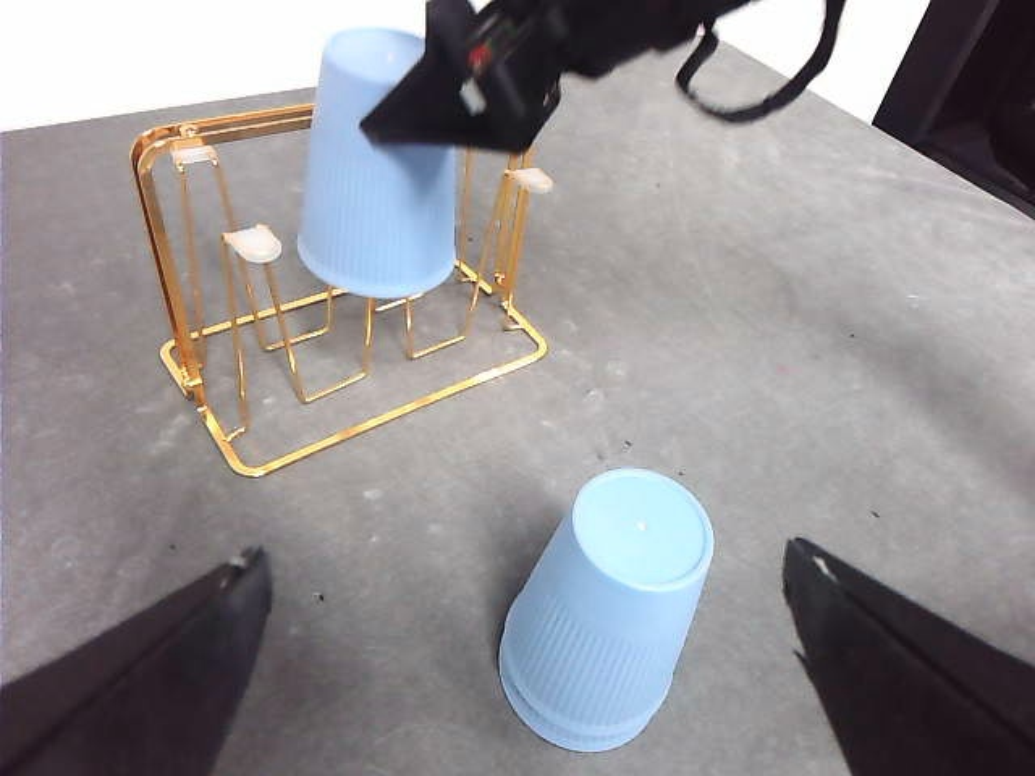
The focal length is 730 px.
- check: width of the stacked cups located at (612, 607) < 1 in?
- nope
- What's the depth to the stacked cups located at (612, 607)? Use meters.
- Around 0.279 m.
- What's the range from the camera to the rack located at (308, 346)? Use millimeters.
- About 500 mm.
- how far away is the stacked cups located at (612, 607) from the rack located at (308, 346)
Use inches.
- Roughly 12.1 in in a straight line.
